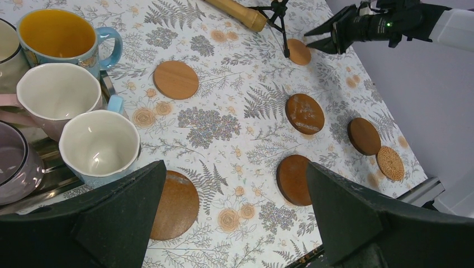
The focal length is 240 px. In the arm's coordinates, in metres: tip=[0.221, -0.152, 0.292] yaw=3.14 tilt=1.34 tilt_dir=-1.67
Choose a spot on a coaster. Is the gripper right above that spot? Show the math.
Coaster: pixel (178, 206)
Spot straight below the gripper: (167, 218)
Error right in the image ≈ 0.015 m
Error up in the image ≈ 0.018 m
Image right, in the arm's axes = (cos(yaw), sin(yaw)) = (cos(3.14), sin(3.14)) = (-1.000, 0.002)
Image up, in the arm's axes = (-sin(yaw), cos(yaw)) = (-0.002, -1.000)
Move = error right · image right + error up · image up = 0.015 · (-1.000, 0.002) + 0.018 · (-0.002, -1.000) = (-0.015, -0.018) m
Target = tip + move = (0.221, -0.152) + (-0.015, -0.018) = (0.206, -0.170) m
Distance to move = √((-0.015)² + (-0.018)²) = 0.023 m
Lined up (within 0.02 m)? 0.023 ≥ 0.02, so no
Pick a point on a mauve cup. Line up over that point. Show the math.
Mauve cup: pixel (22, 167)
Spot straight below the gripper: (167, 218)
Error right in the image ≈ -0.176 m
Error up in the image ≈ 0.036 m
Image right, in the arm's axes = (cos(yaw), sin(yaw)) = (cos(3.14), sin(3.14)) = (-1.000, 0.002)
Image up, in the arm's axes = (-sin(yaw), cos(yaw)) = (-0.002, -1.000)
Move = error right · image right + error up · image up = -0.176 · (-1.000, 0.002) + 0.036 · (-0.002, -1.000) = (0.176, -0.036) m
Target = tip + move = (0.221, -0.152) + (0.176, -0.036) = (0.397, -0.188) m
Distance to move = √(0.176² + (-0.036)²) = 0.180 m
Lined up before the move (within 0.02 m)? 0.180 ≥ 0.02, so no
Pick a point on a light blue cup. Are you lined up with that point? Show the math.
Light blue cup: pixel (99, 140)
Spot straight below the gripper: (167, 218)
Error right in the image ≈ -0.109 m
Error up in the image ≈ 0.082 m
Image right, in the arm's axes = (cos(yaw), sin(yaw)) = (cos(3.14), sin(3.14)) = (-1.000, 0.002)
Image up, in the arm's axes = (-sin(yaw), cos(yaw)) = (-0.002, -1.000)
Move = error right · image right + error up · image up = -0.109 · (-1.000, 0.002) + 0.082 · (-0.002, -1.000) = (0.109, -0.082) m
Target = tip + move = (0.221, -0.152) + (0.109, -0.082) = (0.330, -0.234) m
Distance to move = √(0.109² + (-0.082)²) = 0.136 m
Lined up (within 0.02 m)? 0.136 ≥ 0.02, so no
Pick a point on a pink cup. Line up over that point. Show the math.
Pink cup: pixel (58, 94)
Spot straight below the gripper: (167, 218)
Error right in the image ≈ -0.175 m
Error up in the image ≈ 0.146 m
Image right, in the arm's axes = (cos(yaw), sin(yaw)) = (cos(3.14), sin(3.14)) = (-1.000, 0.002)
Image up, in the arm's axes = (-sin(yaw), cos(yaw)) = (-0.002, -1.000)
Move = error right · image right + error up · image up = -0.175 · (-1.000, 0.002) + 0.146 · (-0.002, -1.000) = (0.175, -0.146) m
Target = tip + move = (0.221, -0.152) + (0.175, -0.146) = (0.396, -0.298) m
Distance to move = √(0.175² + (-0.146)²) = 0.228 m
Lined up before the move (within 0.02 m)? 0.228 ≥ 0.02, so no
